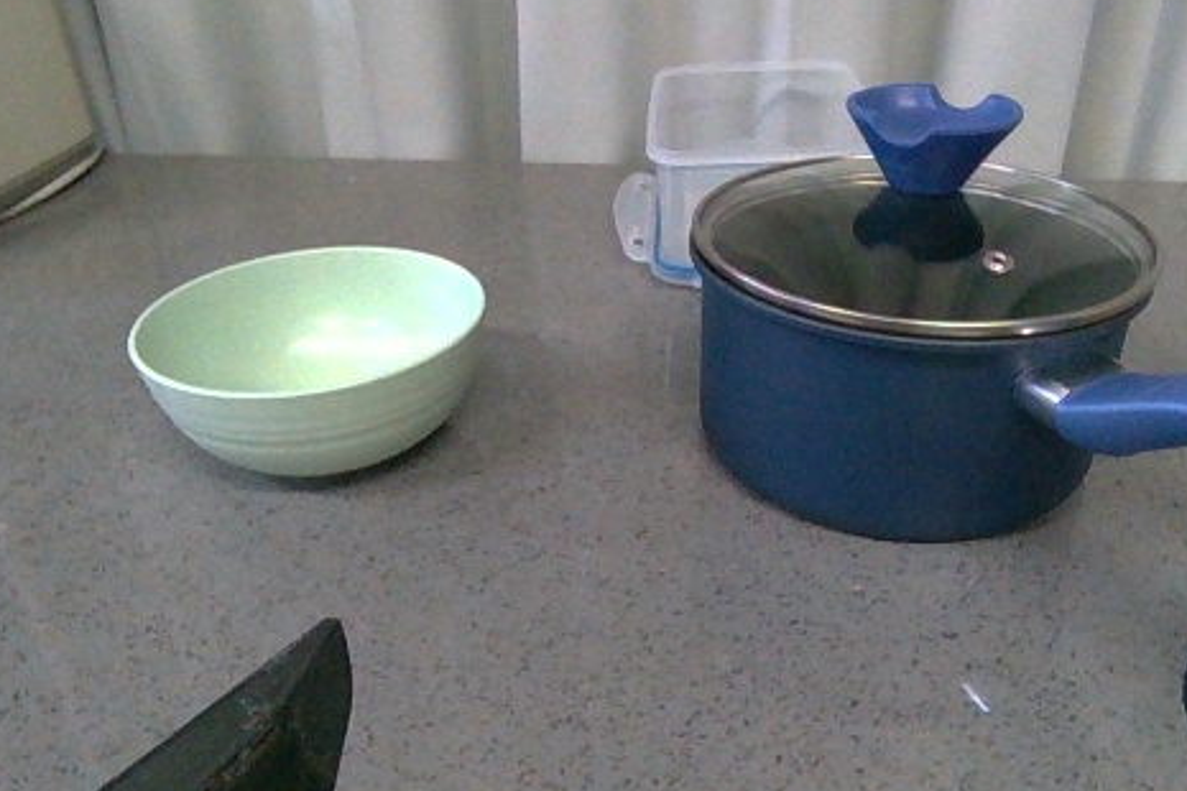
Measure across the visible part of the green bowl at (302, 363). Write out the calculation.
Real size ≈ 12.2 cm
Opposite edges: (134, 362), (473, 362)
Size in the image = 473 - 134 = 339 px
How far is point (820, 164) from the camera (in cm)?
43.9
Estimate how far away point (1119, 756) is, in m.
0.278
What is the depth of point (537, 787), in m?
0.270
